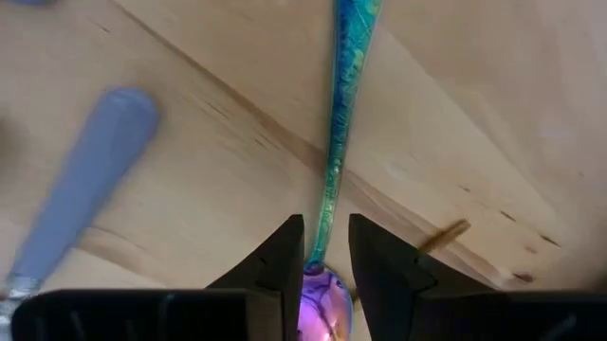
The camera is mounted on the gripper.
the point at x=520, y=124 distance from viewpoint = 11.7 cm
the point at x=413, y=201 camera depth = 12.8 cm
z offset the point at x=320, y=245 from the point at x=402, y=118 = 2.2 cm
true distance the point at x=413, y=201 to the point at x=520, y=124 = 4.9 cm
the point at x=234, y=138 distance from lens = 10.8 cm
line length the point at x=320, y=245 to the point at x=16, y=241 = 11.9 cm
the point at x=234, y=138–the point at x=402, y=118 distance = 6.0 cm
